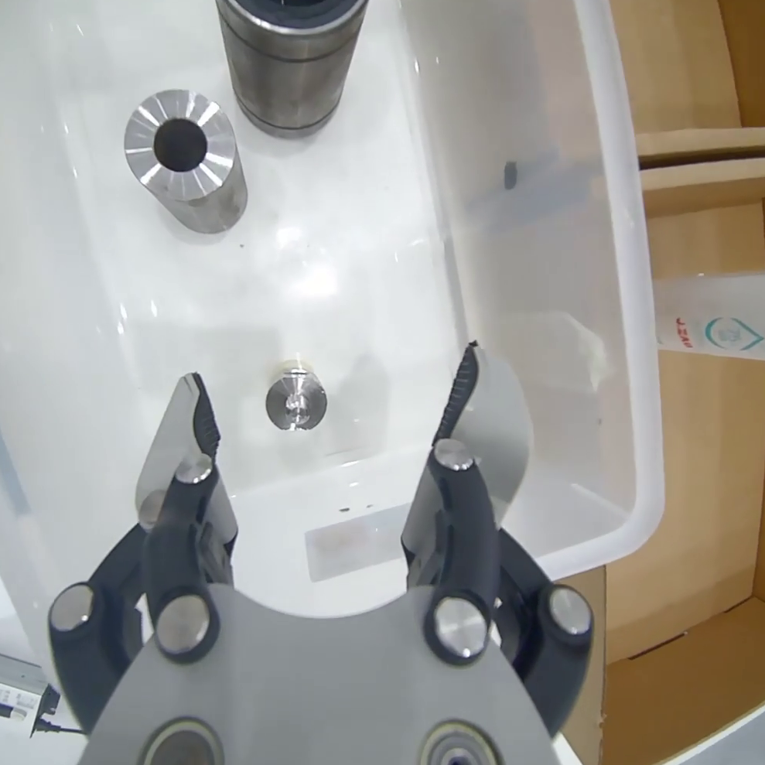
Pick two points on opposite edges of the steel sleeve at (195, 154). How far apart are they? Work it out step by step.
True size: about 3.6 cm
Edge pixels: (155, 195), (228, 122)
Size in pixels = sqrt((228 - 155)^2 + (195 - 122)^2) = 103 px
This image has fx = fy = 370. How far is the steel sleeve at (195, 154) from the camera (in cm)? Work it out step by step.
Distance = focal length * true size / size in pixels = 370 * 3.6 / 103 = 12.9 cm
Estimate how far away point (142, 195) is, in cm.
17.1
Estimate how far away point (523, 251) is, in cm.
14.2
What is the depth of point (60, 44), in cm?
15.7
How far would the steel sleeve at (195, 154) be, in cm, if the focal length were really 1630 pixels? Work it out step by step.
Distance = focal length * true size / size in pixels = 1630 * 3.6 / 103 = 57.0 cm
